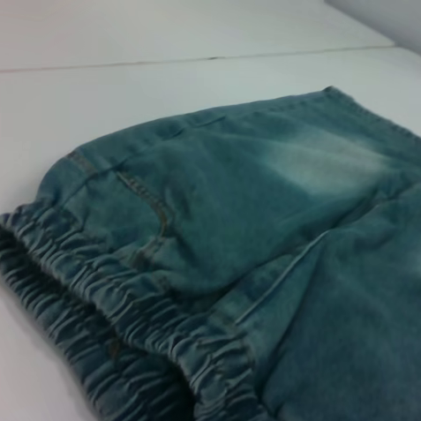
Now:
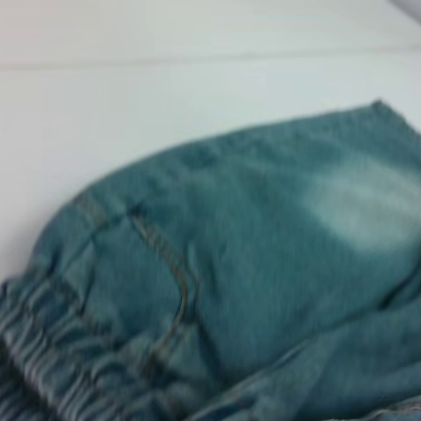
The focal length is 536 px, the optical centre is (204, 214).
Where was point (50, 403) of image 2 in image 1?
[63, 282]
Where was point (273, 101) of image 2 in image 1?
[235, 92]
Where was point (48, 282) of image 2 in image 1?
[53, 209]
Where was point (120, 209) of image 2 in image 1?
[106, 166]
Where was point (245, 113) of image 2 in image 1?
[211, 101]
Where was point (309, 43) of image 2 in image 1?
[266, 50]
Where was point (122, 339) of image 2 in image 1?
[115, 247]
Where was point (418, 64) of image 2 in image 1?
[368, 62]
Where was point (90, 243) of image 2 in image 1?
[84, 186]
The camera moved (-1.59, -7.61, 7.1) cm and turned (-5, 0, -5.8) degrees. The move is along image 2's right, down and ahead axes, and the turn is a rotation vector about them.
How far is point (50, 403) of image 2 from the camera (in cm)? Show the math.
Match in image 1: (63, 282)
Lens distortion: small
Corrected for the turn = (63, 282) rotated by (5, 0, 5.8) degrees = (60, 220)
Parallax in y = 220 - 403 = -183 px
Pixels from centre = 220 - 214 = 6 px
Depth = (focal length · move down - pixels from centre · move ahead) / parallax = (536 · (-7.61) - 6 · 7.1) / (-183) = (-4078.96 - 42.6) / (-183) = -4121.56 / (-183) = 22.5 cm
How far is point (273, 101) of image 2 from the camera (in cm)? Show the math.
Match in image 1: (235, 92)
Lens distortion: small
Corrected for the turn = (235, 92) rotated by (5, 0, 5.8) degrees = (251, 46)
Parallax in y = 46 - 101 = -55 px
Pixels from centre = 46 - 214 = -168 px
Depth = (focal length · move down - pixels from centre · move ahead) / parallax = (536 · (-7.61) - (-168) · 7.1) / (-55) = (-4078.96 - (-1192.8)) / (-55) = -2886.16 / (-55) = 52.5 cm
